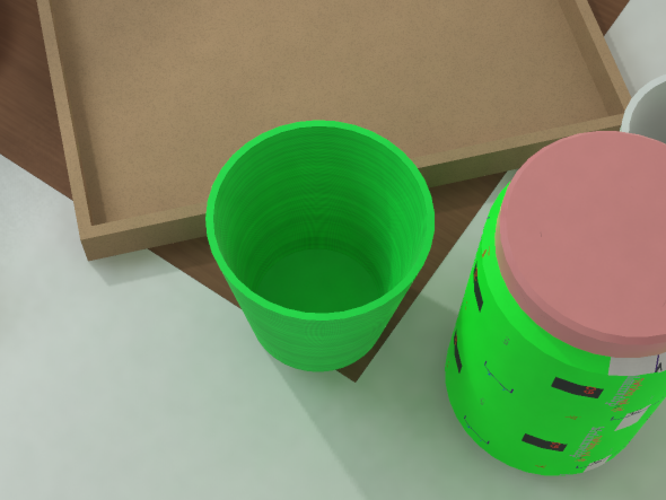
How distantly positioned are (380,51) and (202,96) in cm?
9.5

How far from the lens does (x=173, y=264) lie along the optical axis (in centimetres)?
53.9

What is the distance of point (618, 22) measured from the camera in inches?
24.09

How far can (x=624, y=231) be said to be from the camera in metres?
0.39

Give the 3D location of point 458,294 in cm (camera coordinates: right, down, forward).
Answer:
(5.8, 2.0, 53.6)

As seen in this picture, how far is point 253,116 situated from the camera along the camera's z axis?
0.57m

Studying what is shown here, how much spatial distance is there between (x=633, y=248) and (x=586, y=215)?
1.9cm

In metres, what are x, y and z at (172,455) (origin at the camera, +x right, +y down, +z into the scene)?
(-0.069, 0.089, 0.497)

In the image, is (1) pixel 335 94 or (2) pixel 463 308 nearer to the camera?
(2) pixel 463 308

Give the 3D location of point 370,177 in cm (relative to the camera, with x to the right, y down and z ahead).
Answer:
(1.6, -3.1, 48.9)

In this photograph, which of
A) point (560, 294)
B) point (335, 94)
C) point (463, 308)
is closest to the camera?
point (560, 294)

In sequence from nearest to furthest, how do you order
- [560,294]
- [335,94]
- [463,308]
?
[560,294] → [463,308] → [335,94]

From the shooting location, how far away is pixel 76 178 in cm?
53.5

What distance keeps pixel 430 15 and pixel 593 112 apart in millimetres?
99

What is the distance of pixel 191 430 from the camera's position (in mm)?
503

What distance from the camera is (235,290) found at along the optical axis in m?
0.45

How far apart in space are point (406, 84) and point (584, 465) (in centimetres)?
21.4

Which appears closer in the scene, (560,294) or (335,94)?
(560,294)

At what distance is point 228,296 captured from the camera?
0.53m

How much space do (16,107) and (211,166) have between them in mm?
106

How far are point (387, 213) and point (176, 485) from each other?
0.482 ft

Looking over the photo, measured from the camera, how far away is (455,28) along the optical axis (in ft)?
1.98
